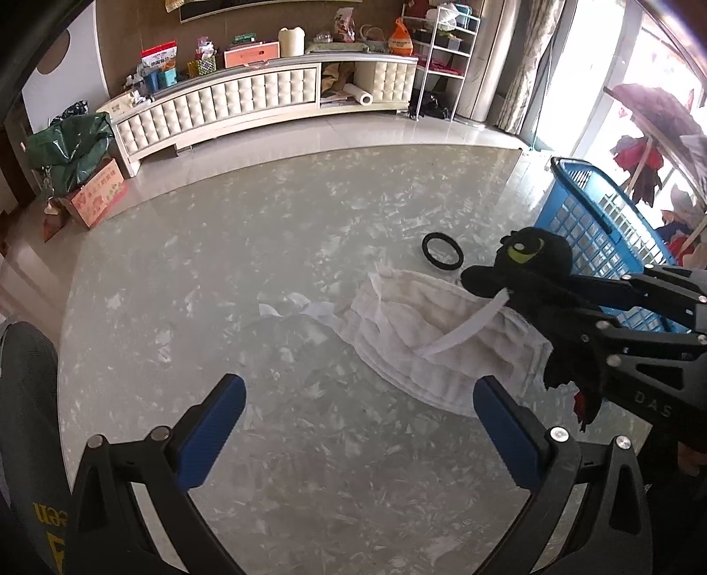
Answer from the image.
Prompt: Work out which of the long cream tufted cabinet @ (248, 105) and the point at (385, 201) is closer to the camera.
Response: the point at (385, 201)

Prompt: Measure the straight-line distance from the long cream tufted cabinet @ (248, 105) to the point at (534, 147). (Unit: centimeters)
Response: 188.1 cm

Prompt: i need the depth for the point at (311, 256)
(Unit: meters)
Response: 0.256 m

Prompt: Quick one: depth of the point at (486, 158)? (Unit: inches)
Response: 16.2 in

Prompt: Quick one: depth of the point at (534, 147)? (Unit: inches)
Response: 56.3 in

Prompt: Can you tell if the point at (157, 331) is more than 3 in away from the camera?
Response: yes

